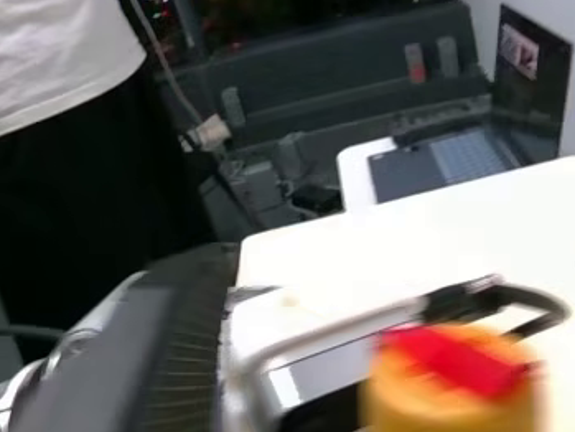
Can you tell me whether the spot at (17, 28) or the spot at (392, 380) is closer to the camera? the spot at (392, 380)
How far off is the yellow cap at (455, 419) from whoever took this picture? No need to be exact. 95 millimeters
Compute the depth of the spot at (524, 116) in camera coordinates. No need to be exact. 985 millimeters
Along the viewing direction, how far away is the spot at (551, 108)? No need to be exact. 882 millimeters
